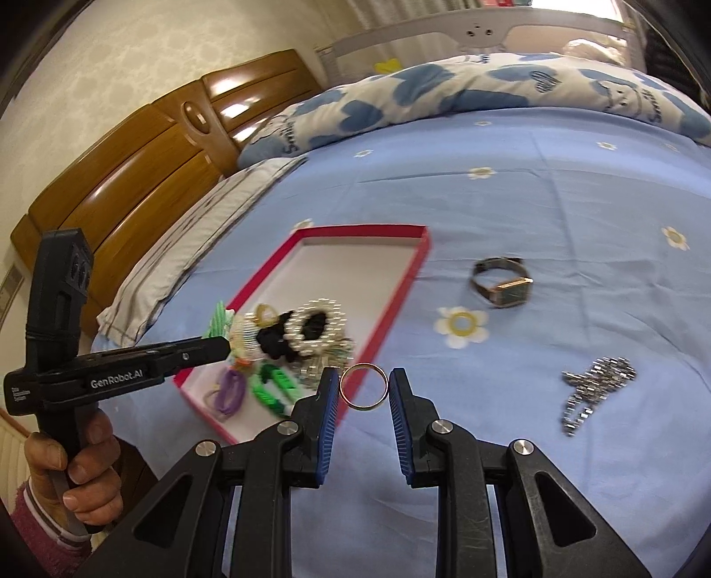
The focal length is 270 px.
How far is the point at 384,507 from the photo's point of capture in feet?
0.45

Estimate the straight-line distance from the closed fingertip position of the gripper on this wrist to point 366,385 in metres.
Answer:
0.09

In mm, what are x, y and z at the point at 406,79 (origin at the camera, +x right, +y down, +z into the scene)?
(140, -688, 620)

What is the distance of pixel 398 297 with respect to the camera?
245mm

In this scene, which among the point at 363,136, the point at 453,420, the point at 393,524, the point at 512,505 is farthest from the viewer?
the point at 363,136

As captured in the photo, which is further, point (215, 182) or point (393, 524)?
point (215, 182)

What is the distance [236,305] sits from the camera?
32.5 cm

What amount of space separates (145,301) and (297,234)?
384mm

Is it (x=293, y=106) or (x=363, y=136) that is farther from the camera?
(x=293, y=106)

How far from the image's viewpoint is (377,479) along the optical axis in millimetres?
155

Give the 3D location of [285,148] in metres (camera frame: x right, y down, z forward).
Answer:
(-0.261, -0.539, 0.812)

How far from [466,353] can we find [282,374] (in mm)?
156

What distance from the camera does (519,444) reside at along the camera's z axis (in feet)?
0.20

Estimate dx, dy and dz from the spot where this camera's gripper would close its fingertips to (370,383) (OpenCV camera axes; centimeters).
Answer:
(0.6, 2.7, 8.2)

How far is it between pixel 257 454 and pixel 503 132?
26.44 inches

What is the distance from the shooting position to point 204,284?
0.46 metres

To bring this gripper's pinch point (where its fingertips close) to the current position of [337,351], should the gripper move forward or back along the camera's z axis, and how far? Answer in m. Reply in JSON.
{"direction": "forward", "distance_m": 0.099}

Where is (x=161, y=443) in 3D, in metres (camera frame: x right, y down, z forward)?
(-0.237, 0.167, 0.228)

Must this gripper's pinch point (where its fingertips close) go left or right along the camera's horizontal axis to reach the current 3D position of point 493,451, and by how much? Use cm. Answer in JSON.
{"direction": "right", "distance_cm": 3.8}

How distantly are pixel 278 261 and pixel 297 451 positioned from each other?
339mm

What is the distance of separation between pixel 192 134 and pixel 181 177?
8.00 inches

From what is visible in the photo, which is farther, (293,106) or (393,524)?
(293,106)

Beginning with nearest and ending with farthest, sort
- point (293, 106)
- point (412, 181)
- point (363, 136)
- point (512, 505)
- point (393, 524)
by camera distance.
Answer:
point (512, 505)
point (393, 524)
point (412, 181)
point (363, 136)
point (293, 106)

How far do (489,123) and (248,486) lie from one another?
758 mm

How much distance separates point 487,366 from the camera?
185mm

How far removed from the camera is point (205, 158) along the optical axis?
2.794ft

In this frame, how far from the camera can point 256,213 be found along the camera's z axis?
60.6cm
